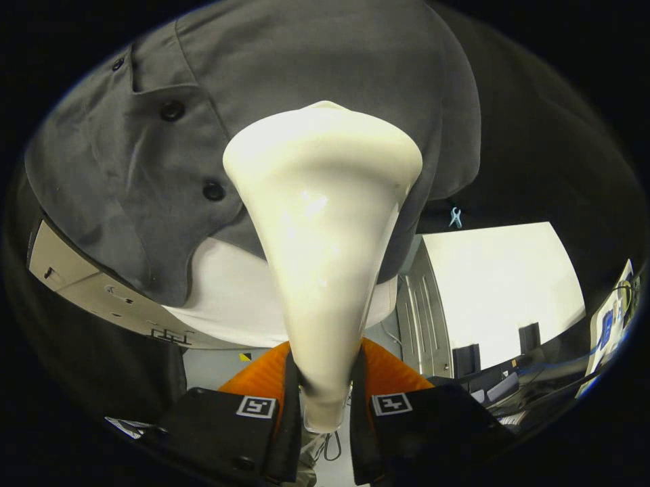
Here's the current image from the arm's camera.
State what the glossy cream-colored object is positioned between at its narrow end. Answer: Its narrow end is between the two gripper fingers.
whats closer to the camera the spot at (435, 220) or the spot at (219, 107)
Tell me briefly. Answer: The spot at (219, 107).
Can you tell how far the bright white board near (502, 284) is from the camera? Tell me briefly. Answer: Approximately 37.2 centimetres.
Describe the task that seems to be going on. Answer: A gripper seems to be holding a glossy cream-colored object near a dark grey garment, possibly to handle or hang the garment.
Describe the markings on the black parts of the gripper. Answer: Each black part has a square black-and-white marker printed on it.
